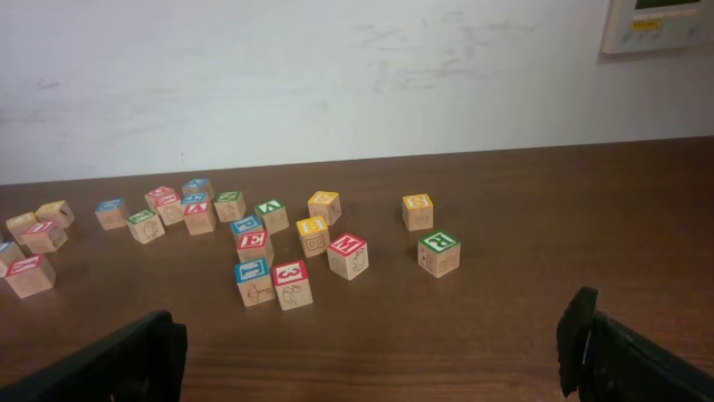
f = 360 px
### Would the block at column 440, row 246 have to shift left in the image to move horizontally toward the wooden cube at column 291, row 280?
yes

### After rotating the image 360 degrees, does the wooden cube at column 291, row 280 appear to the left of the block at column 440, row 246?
yes

